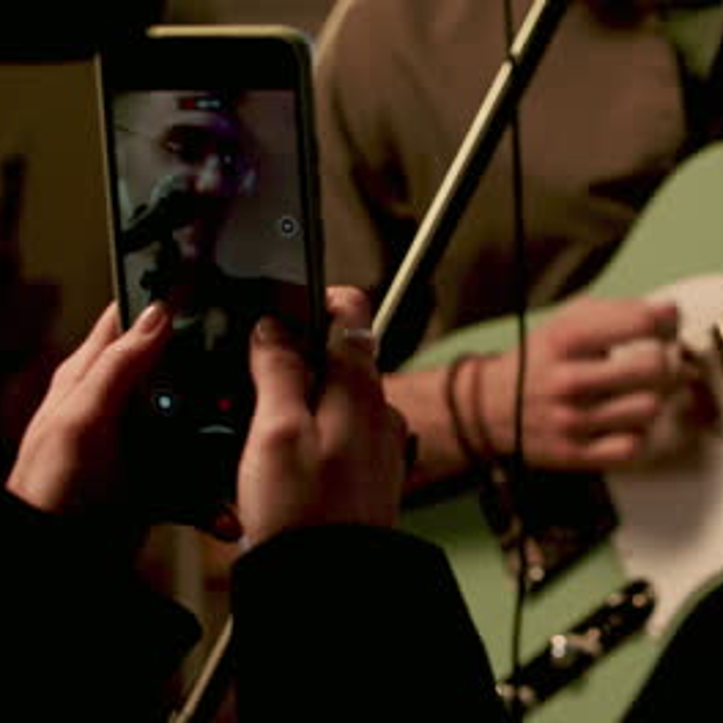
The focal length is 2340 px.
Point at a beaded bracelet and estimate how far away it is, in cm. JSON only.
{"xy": [455, 409], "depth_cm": 141.2}
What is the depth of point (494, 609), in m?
1.404
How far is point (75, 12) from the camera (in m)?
0.989
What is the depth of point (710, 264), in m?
1.394
